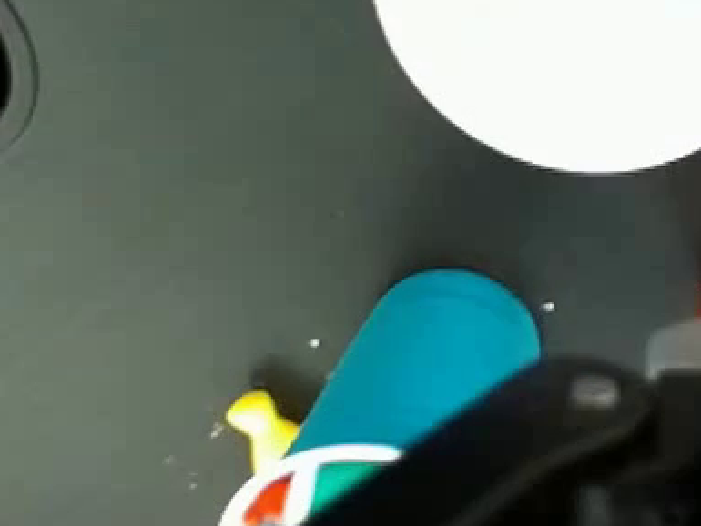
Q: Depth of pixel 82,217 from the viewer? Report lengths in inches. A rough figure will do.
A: 20 inches.
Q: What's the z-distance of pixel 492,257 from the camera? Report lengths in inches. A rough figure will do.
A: 19 inches.
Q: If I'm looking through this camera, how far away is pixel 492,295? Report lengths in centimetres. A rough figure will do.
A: 47 centimetres.
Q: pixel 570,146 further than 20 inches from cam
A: No.
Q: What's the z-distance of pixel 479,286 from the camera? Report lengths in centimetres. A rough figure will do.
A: 47 centimetres.
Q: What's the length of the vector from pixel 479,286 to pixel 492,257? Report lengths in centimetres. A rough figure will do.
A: 1 centimetre.
